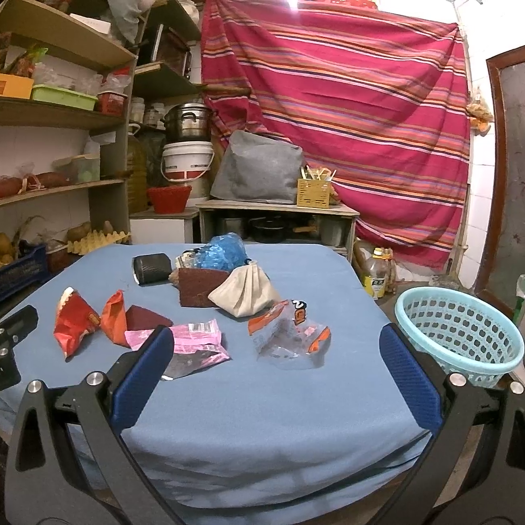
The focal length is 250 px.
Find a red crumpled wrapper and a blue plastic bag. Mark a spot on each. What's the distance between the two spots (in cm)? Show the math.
Red crumpled wrapper: at (72, 320), depth: about 24.7 cm
Blue plastic bag: at (223, 252), depth: about 40.3 cm
Offset across the image: about 21.3 cm
Depth offset = 40.3 - 24.7 = 15.6 cm
Distance = sqrt(offset across the image^2 + depth offset^2) = sqrt(21.3^2 + 15.6^2) = 26.4 cm
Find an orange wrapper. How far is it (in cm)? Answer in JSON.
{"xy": [114, 317], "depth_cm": 28.7}
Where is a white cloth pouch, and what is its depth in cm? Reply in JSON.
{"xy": [243, 293], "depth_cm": 36.4}
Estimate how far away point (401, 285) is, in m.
1.614
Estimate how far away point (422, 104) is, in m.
1.215
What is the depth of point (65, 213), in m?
0.848
